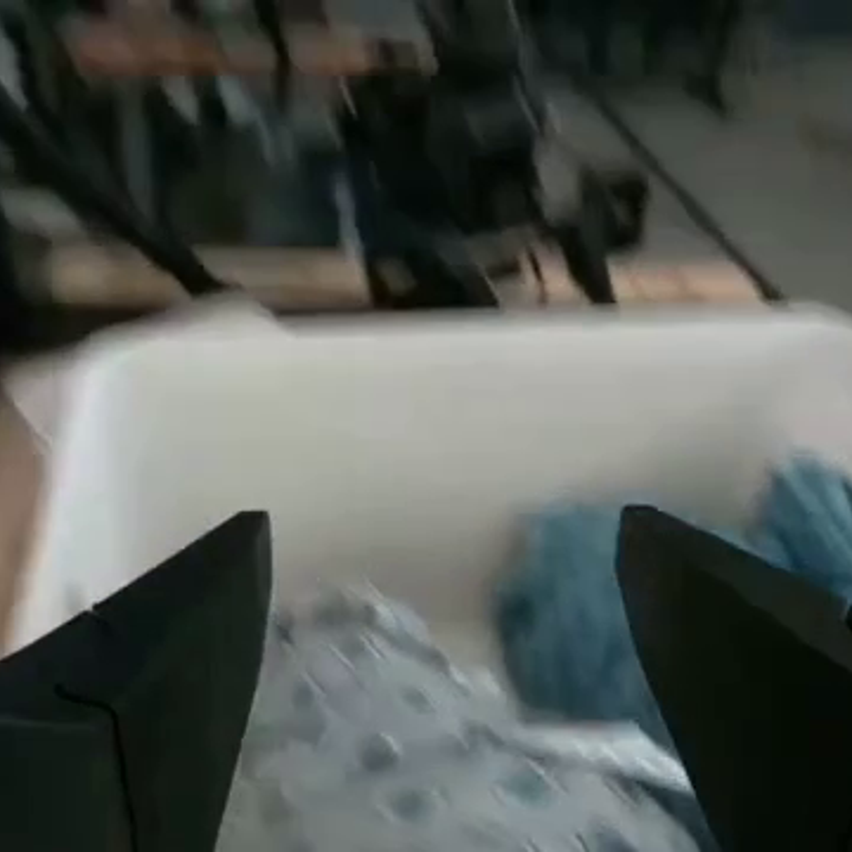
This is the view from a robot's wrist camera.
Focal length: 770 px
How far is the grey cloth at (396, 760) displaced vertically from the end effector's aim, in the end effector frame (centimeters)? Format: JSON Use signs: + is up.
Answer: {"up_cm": -16.5}
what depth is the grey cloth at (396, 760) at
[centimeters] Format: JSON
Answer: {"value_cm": 29.2}
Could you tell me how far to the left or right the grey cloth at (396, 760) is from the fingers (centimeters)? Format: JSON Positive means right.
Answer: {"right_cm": -0.9}
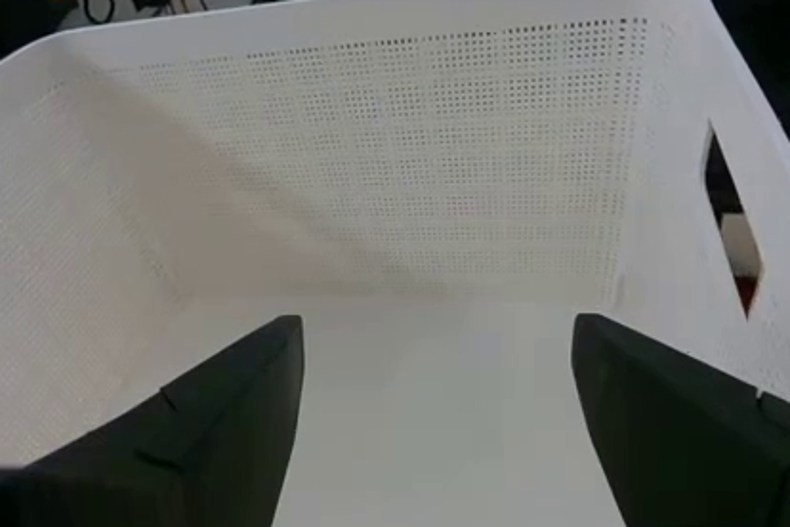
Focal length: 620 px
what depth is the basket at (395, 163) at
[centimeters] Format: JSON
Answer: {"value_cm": 35.5}
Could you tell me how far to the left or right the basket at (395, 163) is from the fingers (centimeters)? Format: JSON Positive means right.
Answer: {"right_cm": -0.6}
